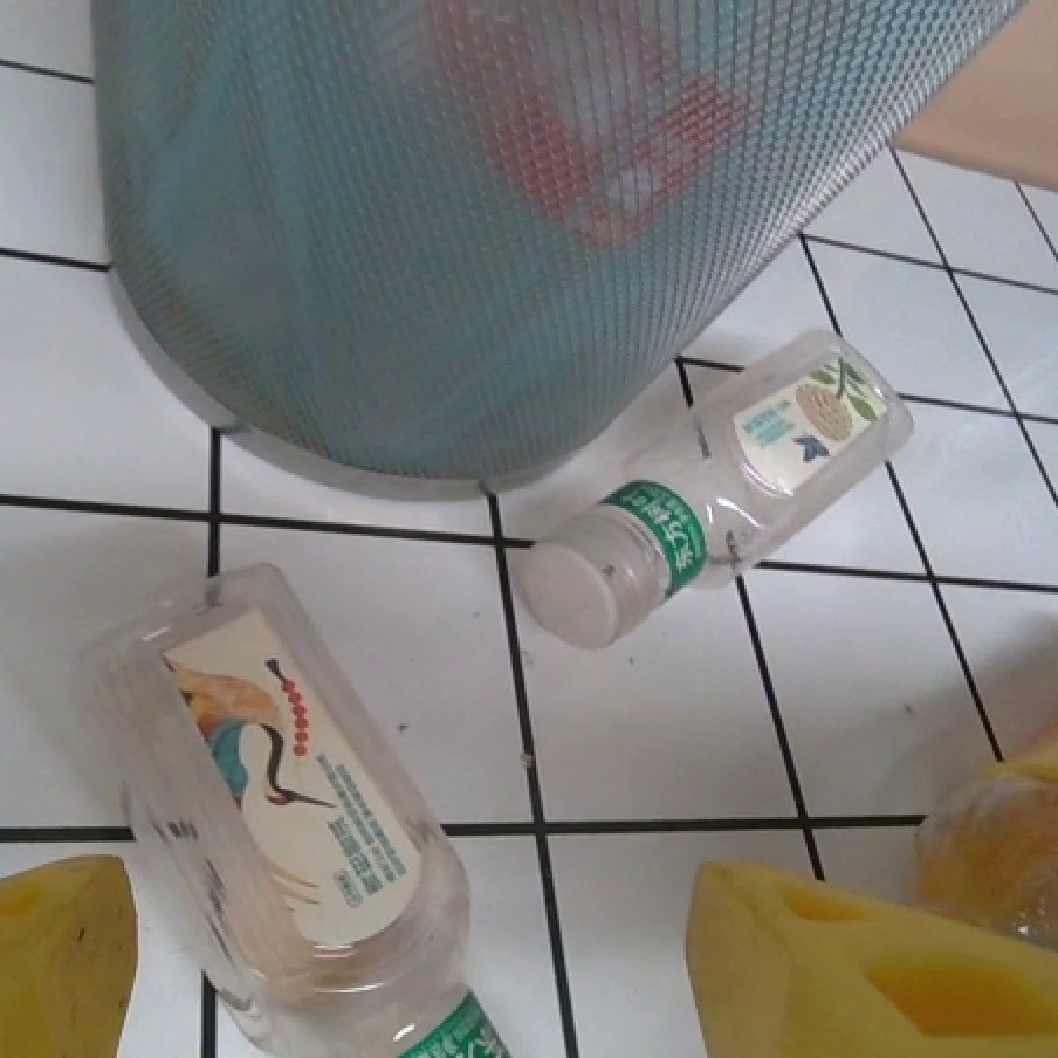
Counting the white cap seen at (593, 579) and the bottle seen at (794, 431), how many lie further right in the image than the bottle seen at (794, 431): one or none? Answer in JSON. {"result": "none"}
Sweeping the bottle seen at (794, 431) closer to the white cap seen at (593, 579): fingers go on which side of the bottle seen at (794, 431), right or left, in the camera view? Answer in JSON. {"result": "right"}
